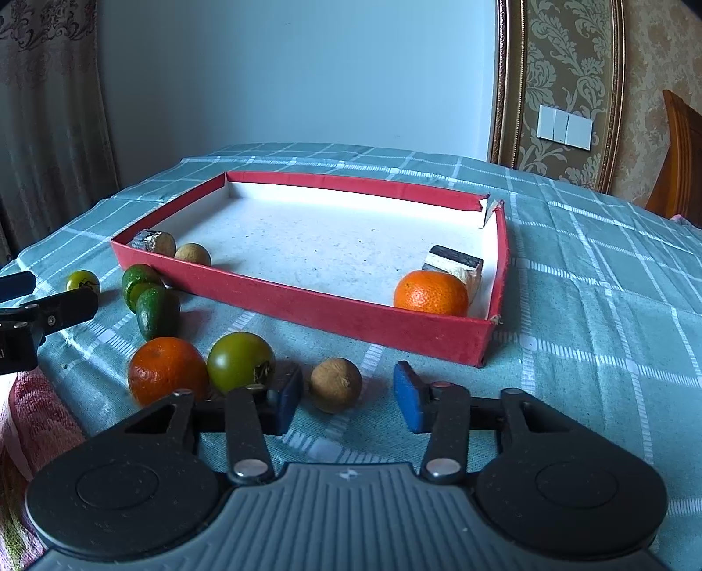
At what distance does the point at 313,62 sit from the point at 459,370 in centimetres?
85.8

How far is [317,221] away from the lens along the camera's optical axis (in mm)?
318

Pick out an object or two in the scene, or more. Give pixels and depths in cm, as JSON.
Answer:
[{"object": "small brown round fruit", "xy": [335, 384], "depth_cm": 14.2}, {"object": "orange mandarin", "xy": [430, 291], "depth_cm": 17.0}, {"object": "checked-cloth worktop", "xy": [592, 307], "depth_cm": 21.0}, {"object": "shallow red cardboard tray", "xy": [333, 307], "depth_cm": 18.0}, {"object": "round green fruit", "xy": [239, 359], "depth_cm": 14.4}, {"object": "dark-topped cut block", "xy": [454, 263], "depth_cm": 19.9}]

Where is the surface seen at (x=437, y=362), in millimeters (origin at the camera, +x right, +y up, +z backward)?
(51, -39, -178)

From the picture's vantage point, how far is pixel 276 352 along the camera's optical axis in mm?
186

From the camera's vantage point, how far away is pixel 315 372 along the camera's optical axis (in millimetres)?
148

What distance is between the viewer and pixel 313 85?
747 mm

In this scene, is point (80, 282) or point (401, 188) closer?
point (80, 282)

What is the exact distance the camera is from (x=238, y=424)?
72 mm

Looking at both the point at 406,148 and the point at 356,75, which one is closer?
the point at 356,75

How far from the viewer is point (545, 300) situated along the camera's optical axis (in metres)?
0.219

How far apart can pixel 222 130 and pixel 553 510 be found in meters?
1.043

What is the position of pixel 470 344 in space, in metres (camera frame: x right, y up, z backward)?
(0.065, -0.027, -0.163)

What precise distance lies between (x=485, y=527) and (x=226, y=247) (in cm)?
28.7

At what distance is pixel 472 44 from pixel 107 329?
0.931m

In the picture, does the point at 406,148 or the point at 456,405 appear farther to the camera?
the point at 406,148

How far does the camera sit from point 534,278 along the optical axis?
244 mm

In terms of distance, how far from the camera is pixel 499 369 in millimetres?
170
